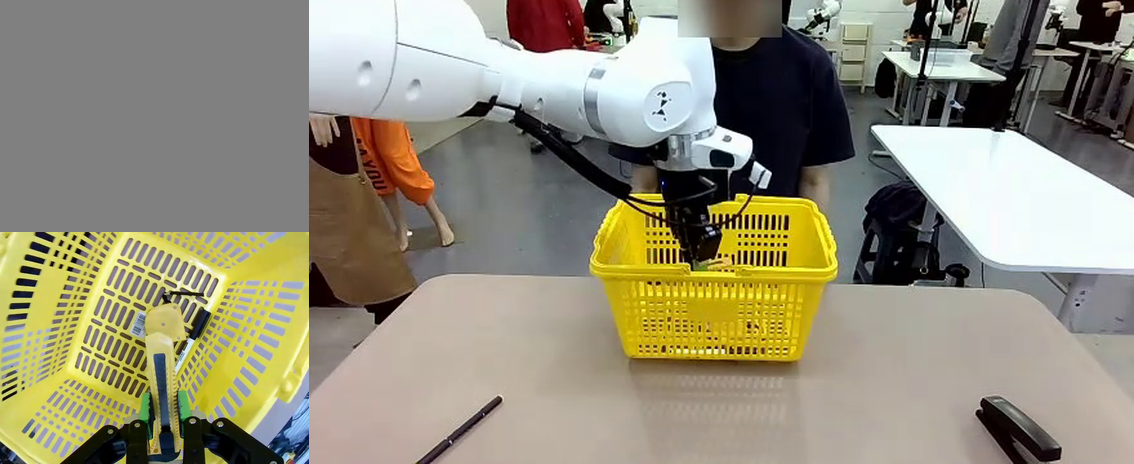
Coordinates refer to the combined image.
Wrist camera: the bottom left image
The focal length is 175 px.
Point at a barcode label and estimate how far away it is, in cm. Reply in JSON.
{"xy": [139, 324], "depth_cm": 27.7}
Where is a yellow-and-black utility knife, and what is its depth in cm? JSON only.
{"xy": [163, 363], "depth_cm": 13.1}
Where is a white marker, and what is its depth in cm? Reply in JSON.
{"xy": [193, 335], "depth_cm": 26.9}
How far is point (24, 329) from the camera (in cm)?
15.4
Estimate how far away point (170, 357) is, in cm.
13.0
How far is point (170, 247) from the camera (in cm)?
24.0
